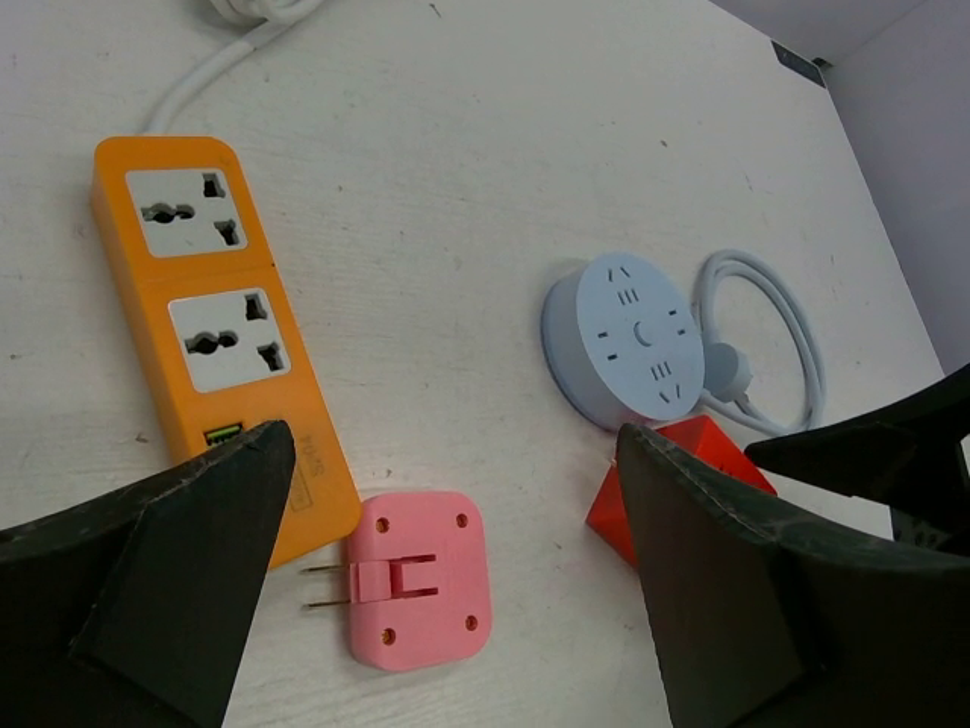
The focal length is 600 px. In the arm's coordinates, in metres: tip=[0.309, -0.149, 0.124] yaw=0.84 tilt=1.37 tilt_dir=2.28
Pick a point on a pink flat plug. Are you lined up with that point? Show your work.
Pink flat plug: at (417, 577)
Going straight down, the gripper lands at: (338, 497)
Offset right in the picture: about 0.041 m
Offset up in the picture: about -0.022 m
Picture right, in the arm's axes = (cos(yaw), sin(yaw)) = (cos(0.84), sin(0.84)) = (0.667, 0.745)
Picture up, in the arm's axes = (-sin(yaw), cos(yaw)) = (-0.745, 0.667)
Move = offset right * picture right + offset up * picture up = 0.041 * (0.667, 0.745) + (-0.022) * (-0.745, 0.667) = (0.044, 0.016) m
New position = tip + move = (0.309, -0.149) + (0.044, 0.016) = (0.353, -0.133) m
Distance to move = sqrt(0.044^2 + 0.016^2) = 0.047 m
Lined up (within 0.02 m)? 0.047 >= 0.02, so no
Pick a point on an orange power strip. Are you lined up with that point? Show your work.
Orange power strip: at (212, 320)
Going straight down, the gripper lands at: (338, 497)
Offset right in the picture: about -0.052 m
Offset up in the picture: about 0.053 m
Picture right, in the arm's axes = (cos(yaw), sin(yaw)) = (cos(0.84), sin(0.84)) = (0.667, 0.745)
Picture up, in the arm's axes = (-sin(yaw), cos(yaw)) = (-0.745, 0.667)
Move = offset right * picture right + offset up * picture up = -0.052 * (0.667, 0.745) + 0.053 * (-0.745, 0.667) = (-0.074, -0.003) m
New position = tip + move = (0.309, -0.149) + (-0.074, -0.003) = (0.235, -0.152) m
Distance to move = sqrt((-0.074)^2 + (-0.003)^2) = 0.074 m
Lined up (within 0.02 m)? 0.074 >= 0.02, so no
